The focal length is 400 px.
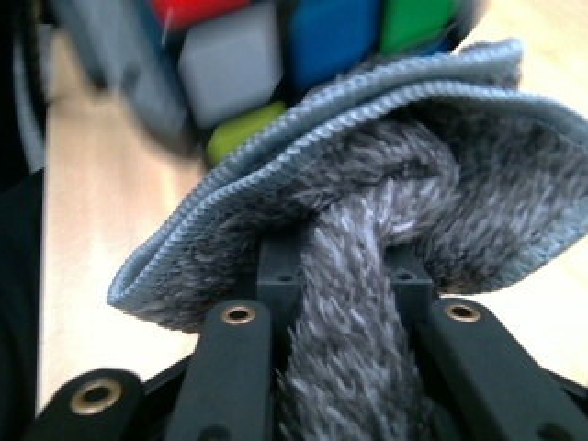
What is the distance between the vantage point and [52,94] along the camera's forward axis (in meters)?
0.26

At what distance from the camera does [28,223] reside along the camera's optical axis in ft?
0.89

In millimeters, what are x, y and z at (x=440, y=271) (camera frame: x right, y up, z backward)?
(34, -12, -92)

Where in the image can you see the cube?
(294, 46)

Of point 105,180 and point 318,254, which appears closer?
point 318,254

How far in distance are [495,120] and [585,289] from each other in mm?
183

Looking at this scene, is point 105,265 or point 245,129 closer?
point 245,129

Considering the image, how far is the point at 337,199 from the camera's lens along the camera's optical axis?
83 mm

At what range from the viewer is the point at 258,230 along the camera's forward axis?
8.9 cm

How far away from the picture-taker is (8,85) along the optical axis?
0.34 m

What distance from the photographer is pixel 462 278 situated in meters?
0.09

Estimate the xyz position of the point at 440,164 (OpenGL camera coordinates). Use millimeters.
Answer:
(30, 11, -82)

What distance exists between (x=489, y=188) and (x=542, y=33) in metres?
0.40

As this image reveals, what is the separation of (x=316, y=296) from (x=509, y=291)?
172mm

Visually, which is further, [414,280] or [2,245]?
[2,245]

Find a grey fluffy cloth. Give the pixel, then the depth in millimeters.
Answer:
(399, 221), 81 millimeters

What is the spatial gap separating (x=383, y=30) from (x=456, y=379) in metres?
0.09

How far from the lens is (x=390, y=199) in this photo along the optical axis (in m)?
0.08

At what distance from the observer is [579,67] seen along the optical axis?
35.5 centimetres
